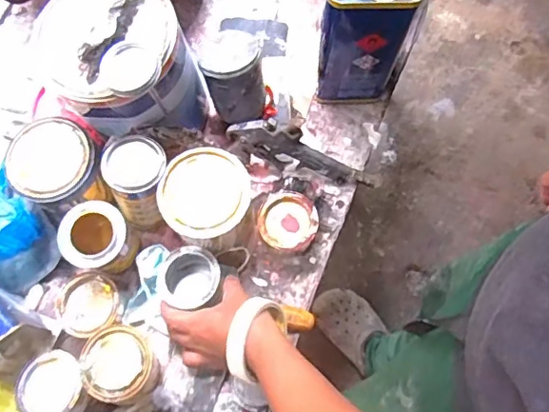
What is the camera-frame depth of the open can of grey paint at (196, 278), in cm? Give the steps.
Edges: (158, 274), (227, 274)
Real size parallel to the image plane ≈ 8.5 cm
Size in pixels = 227 − 158 = 69 px
Focal length ≈ 530 px
Distance from the camera = focal length × real size ÷ size in pixels = 530 × 8.5 ÷ 69 = 65.3 cm
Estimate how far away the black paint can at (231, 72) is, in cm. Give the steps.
Edges: (231, 29), (231, 125)
Real size parallel to the image plane ≈ 12.7 cm
Size in pixels = 125 − 29 = 96 px
Distance from the camera = focal length × real size ÷ size in pixels = 530 × 12.7 ÷ 96 = 70.1 cm
